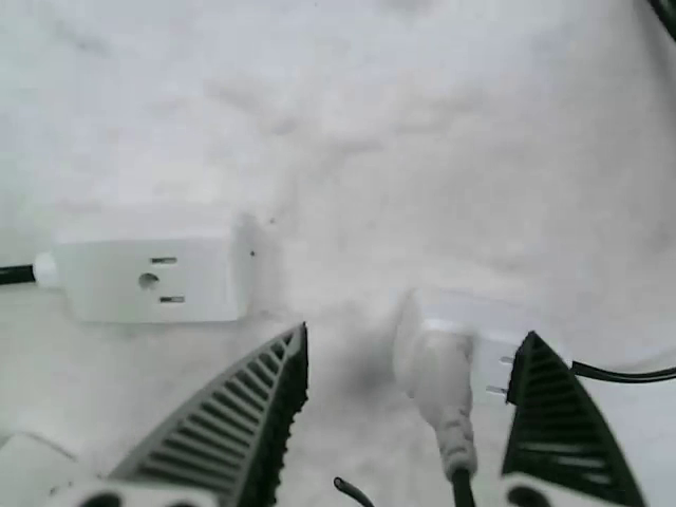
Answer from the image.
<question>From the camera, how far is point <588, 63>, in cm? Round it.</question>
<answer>13 centimetres</answer>
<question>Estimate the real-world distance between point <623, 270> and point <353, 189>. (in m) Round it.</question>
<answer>0.10 metres</answer>
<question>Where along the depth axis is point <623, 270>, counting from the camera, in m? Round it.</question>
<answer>0.16 metres</answer>
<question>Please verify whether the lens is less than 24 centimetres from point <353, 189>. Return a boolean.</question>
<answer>true</answer>
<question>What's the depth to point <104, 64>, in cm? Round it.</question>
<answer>12 centimetres</answer>
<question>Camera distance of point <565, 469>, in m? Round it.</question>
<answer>0.08 metres</answer>
